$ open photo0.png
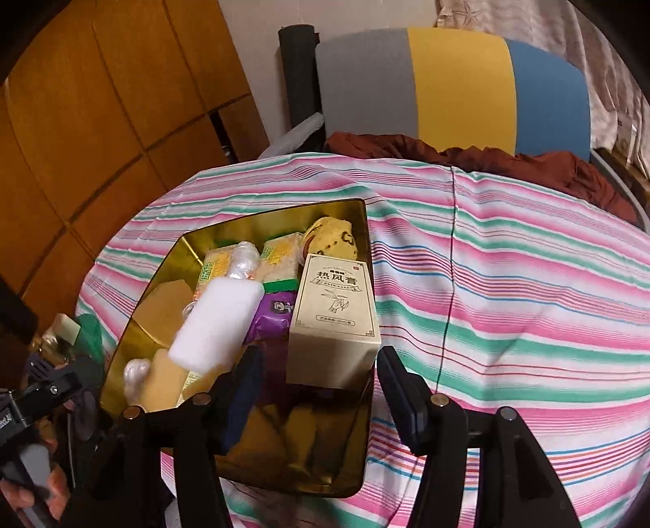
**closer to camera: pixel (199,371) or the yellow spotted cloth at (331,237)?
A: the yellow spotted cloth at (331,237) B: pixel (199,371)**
B

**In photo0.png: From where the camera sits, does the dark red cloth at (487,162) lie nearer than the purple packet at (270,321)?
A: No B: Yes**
A

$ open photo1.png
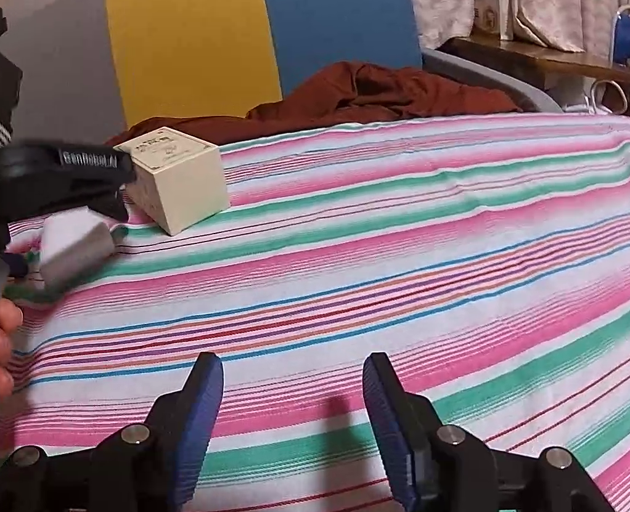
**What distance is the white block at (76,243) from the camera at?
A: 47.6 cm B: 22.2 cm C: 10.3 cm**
B

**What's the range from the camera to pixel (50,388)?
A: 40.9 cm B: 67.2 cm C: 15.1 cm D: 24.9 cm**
C

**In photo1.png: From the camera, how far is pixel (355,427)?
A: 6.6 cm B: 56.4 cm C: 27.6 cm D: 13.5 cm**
D

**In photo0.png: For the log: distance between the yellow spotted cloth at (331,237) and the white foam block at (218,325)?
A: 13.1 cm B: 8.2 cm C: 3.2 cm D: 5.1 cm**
A

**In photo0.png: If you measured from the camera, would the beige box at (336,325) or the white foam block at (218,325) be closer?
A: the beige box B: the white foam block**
A

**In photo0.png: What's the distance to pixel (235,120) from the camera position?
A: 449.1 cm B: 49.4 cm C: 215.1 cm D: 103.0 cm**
D

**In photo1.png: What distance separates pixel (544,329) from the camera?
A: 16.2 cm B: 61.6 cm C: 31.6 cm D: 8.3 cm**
A

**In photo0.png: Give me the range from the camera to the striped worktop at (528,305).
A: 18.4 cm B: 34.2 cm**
A

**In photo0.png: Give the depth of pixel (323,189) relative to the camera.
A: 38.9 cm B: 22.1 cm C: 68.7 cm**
A

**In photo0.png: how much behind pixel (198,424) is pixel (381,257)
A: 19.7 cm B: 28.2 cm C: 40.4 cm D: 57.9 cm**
A

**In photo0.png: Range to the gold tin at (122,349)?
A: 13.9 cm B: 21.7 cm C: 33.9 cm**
B

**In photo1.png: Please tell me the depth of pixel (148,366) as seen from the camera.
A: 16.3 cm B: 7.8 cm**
A

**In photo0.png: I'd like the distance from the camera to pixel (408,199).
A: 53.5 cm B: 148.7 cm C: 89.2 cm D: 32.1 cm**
D

